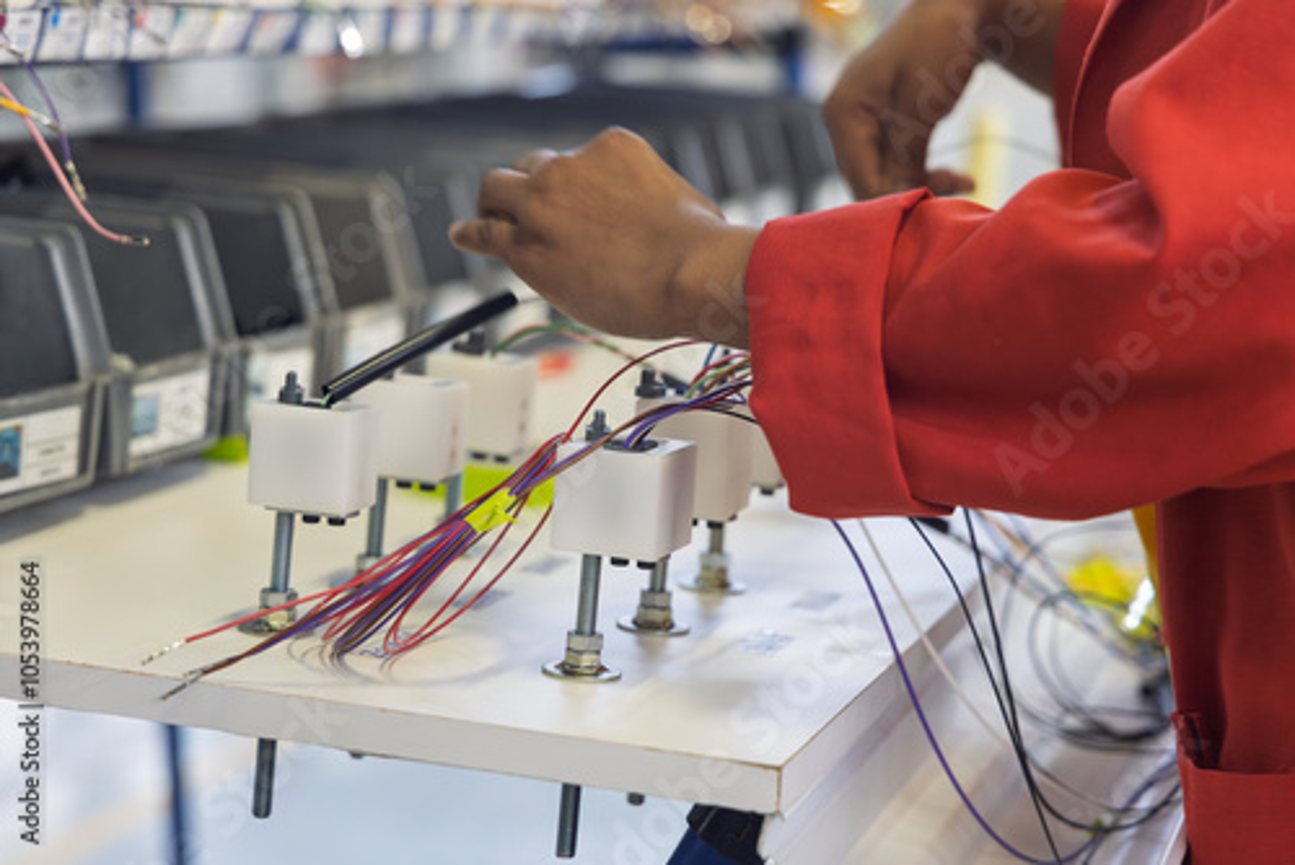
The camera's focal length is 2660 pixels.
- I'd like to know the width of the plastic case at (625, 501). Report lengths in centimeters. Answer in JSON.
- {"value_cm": 6}
